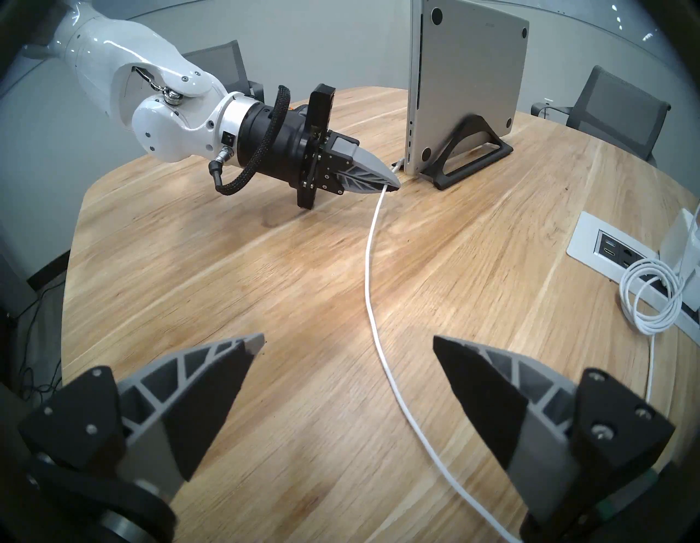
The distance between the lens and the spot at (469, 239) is 289 millimetres.
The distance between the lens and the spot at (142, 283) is 264 millimetres.
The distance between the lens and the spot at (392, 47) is 1970 millimetres.
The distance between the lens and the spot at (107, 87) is 207 millimetres.
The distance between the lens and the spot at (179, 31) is 1210 millimetres.
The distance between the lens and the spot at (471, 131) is 383 millimetres.
